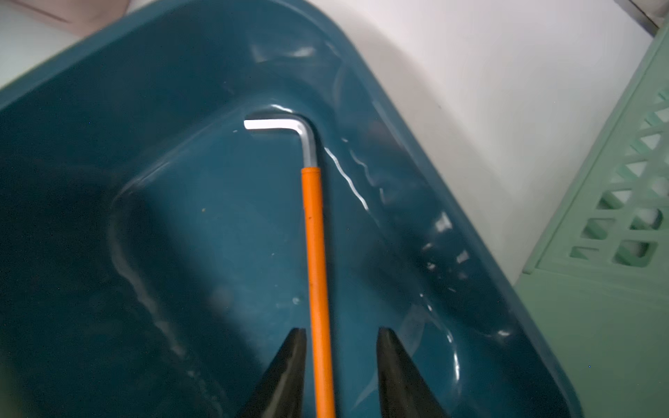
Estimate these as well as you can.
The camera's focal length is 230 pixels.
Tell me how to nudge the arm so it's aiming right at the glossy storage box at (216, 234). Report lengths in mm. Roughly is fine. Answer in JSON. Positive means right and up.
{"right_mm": -72, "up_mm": 12}
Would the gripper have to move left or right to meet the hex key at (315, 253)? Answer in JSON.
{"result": "left"}
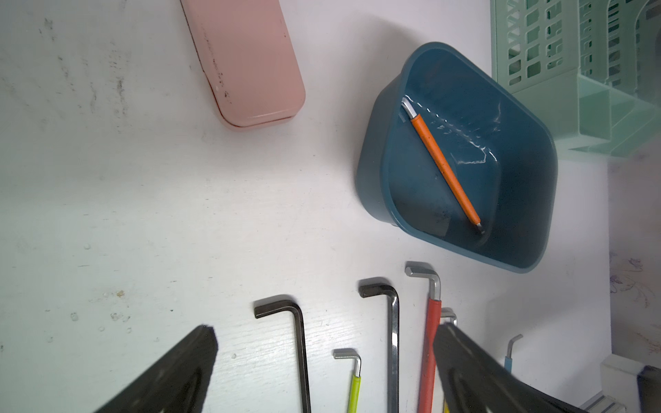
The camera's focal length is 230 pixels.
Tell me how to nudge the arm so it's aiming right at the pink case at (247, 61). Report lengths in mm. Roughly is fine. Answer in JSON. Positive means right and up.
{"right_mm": -61, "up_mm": 99}
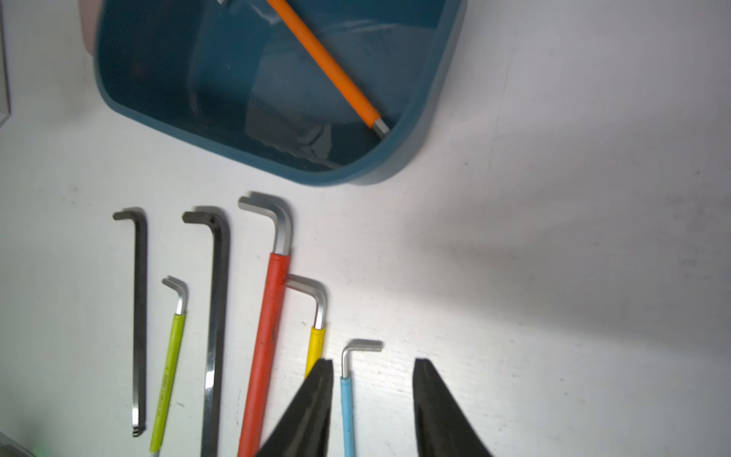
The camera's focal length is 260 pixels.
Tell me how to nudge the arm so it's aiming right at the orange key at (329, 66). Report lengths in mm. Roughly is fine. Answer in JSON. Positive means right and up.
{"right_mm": -27, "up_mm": 101}
